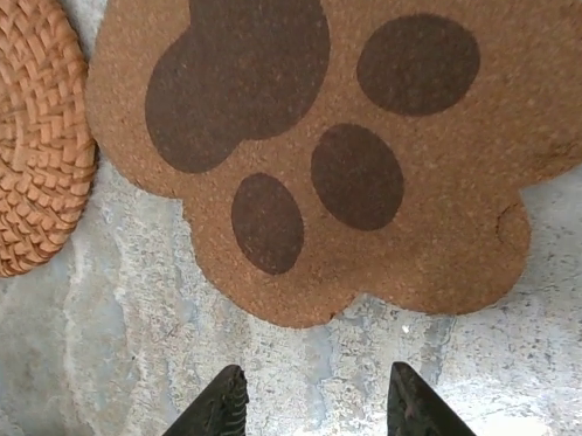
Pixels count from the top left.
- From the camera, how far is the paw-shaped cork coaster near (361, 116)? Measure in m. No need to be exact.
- Approximately 0.10m.
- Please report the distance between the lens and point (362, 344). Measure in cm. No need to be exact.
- About 12cm.
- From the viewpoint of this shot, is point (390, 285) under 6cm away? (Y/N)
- N
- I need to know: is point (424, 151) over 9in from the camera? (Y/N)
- N
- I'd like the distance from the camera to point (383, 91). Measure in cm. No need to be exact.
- The depth is 10cm.
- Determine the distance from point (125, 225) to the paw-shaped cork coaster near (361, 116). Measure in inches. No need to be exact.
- That's roughly 3in.
